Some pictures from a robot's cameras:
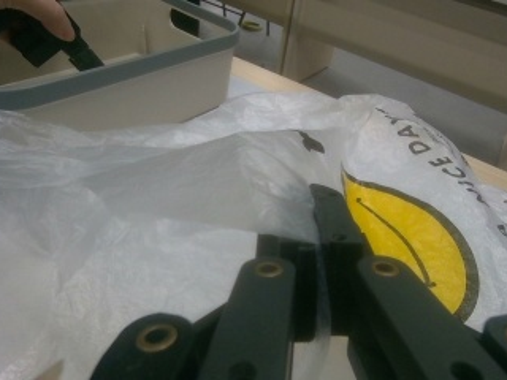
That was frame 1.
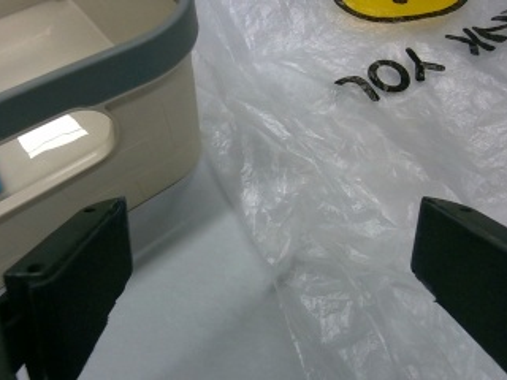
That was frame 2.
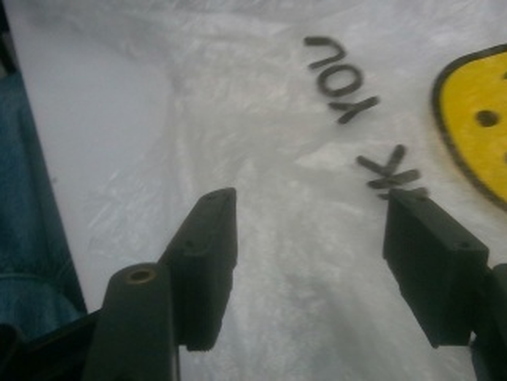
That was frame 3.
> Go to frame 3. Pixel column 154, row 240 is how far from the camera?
0.17 metres
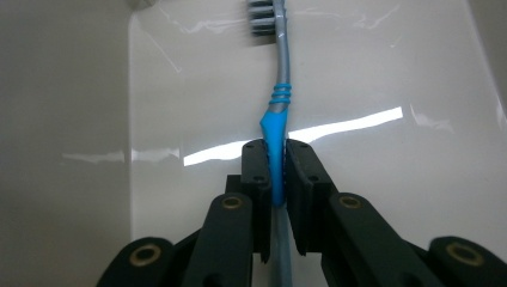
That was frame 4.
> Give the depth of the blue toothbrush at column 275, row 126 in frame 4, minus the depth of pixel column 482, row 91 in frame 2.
-0.13 metres
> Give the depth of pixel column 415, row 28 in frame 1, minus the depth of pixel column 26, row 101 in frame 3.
1.10 metres
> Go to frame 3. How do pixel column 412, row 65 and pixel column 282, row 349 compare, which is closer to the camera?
pixel column 282, row 349
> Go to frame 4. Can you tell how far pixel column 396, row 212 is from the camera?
0.11 metres
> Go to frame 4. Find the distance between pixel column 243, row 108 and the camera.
0.12 metres
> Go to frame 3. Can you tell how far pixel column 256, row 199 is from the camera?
0.17 metres
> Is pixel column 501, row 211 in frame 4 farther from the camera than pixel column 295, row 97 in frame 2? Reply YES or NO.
NO
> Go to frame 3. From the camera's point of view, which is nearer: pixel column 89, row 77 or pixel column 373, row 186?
pixel column 373, row 186
